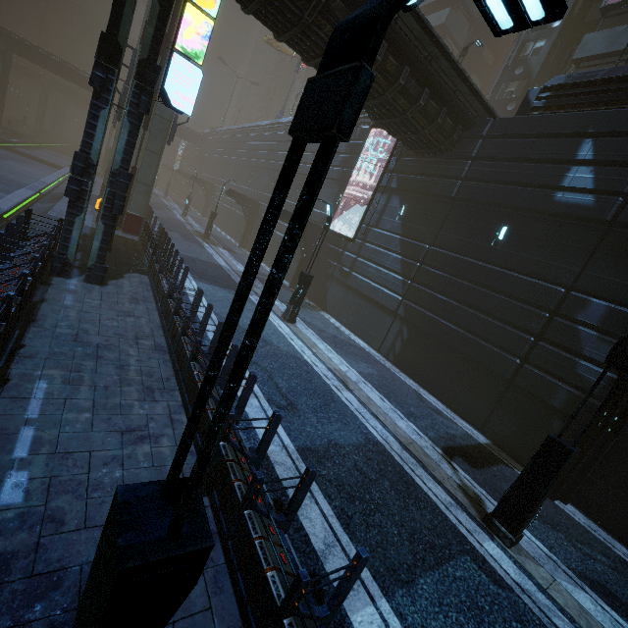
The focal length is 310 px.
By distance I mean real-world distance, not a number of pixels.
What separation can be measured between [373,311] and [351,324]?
1715 millimetres

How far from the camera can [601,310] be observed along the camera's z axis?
9758 millimetres

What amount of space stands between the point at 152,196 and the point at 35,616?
49.2 m

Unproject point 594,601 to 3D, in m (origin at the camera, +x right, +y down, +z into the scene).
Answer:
(5.49, 5.63, 6.16)

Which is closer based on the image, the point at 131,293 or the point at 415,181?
the point at 131,293

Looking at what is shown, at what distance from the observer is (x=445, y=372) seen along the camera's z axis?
13.5 m

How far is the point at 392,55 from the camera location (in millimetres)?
11641

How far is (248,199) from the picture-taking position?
30.6 meters

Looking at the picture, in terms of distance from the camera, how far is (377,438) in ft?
27.9

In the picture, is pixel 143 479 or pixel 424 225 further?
pixel 424 225

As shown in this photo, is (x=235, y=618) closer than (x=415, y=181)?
Yes

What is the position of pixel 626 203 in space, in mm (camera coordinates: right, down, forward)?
(9751, -3444, 9797)

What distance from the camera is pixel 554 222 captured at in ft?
37.3

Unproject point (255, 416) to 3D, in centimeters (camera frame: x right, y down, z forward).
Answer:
(-133, 234, 718)

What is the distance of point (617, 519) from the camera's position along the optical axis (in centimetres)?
879

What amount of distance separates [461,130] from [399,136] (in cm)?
282

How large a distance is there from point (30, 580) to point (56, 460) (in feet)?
5.13

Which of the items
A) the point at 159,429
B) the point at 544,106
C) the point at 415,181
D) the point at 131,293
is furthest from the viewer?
the point at 415,181

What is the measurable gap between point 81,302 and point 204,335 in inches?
133

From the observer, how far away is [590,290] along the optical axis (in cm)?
1022

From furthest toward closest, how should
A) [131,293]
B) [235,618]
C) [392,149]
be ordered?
[392,149] > [131,293] > [235,618]

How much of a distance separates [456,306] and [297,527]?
11.2 meters

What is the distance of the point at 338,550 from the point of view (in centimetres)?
488
